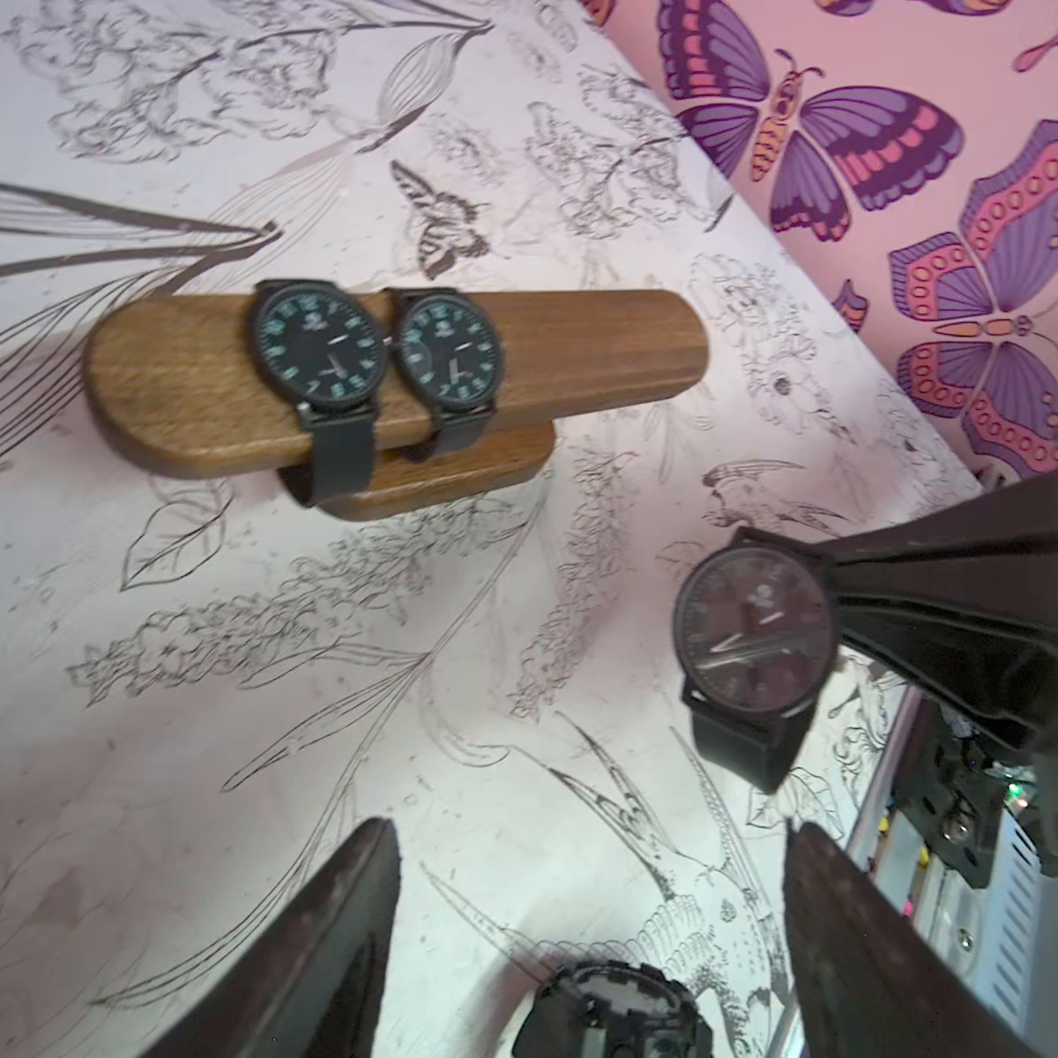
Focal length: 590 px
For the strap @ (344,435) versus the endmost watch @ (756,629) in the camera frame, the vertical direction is up.
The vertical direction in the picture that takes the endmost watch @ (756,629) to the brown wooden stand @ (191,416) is up.
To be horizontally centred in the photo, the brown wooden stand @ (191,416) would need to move right.
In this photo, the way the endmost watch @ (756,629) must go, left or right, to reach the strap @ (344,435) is left.
